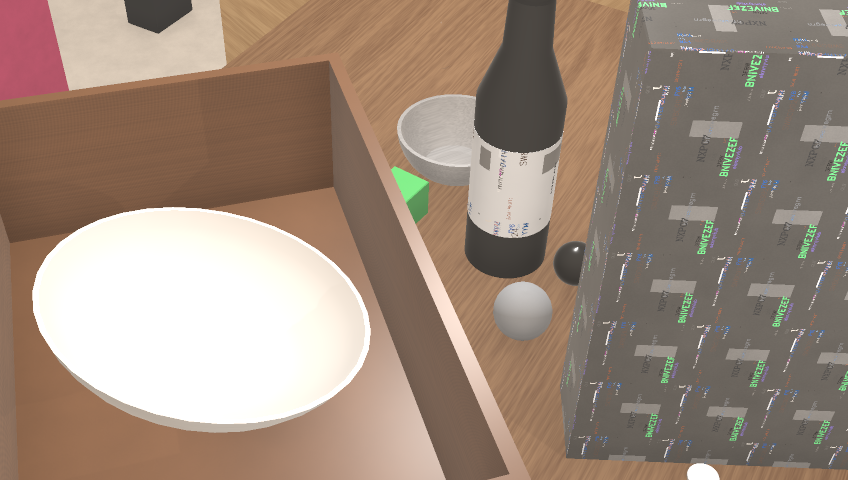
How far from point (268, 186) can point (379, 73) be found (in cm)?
19.6

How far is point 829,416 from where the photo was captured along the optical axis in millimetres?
613

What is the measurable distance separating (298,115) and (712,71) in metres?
0.384

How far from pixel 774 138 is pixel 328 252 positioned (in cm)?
37.7

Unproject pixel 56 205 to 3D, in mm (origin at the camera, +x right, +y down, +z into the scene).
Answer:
(-265, -25, 760)

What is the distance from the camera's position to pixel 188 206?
797 millimetres

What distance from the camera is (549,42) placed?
2.137ft

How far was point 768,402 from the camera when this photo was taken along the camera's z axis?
0.606m

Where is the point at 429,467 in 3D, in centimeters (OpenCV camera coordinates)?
(0.3, 13.8, 63.7)

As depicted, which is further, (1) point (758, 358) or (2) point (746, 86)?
(1) point (758, 358)

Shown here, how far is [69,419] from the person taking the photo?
25.81 inches

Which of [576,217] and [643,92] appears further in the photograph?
[576,217]

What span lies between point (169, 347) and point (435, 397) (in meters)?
0.155

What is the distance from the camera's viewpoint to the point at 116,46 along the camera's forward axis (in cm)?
256.5

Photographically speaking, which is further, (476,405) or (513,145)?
(513,145)

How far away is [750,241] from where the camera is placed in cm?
52.2

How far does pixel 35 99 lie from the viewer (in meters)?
0.704
